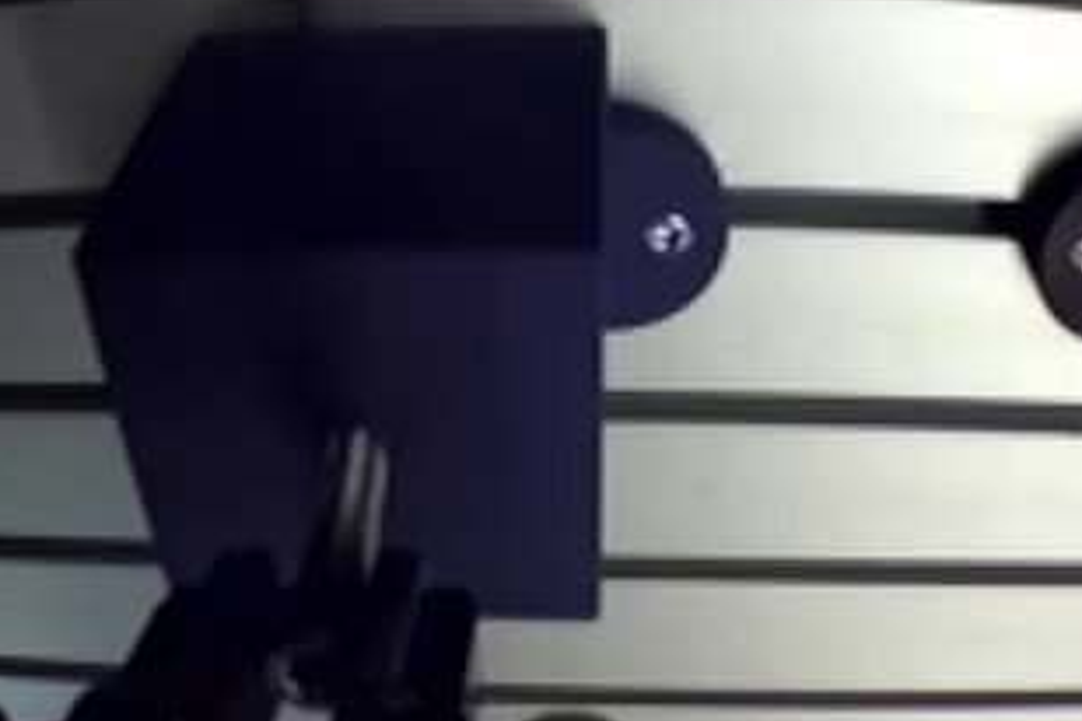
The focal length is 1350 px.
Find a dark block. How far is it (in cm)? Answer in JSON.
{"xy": [344, 225], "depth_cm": 17.9}
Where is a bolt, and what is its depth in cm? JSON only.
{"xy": [670, 229], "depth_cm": 24.3}
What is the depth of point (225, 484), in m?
0.205
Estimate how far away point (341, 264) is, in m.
0.178
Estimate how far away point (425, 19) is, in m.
0.224
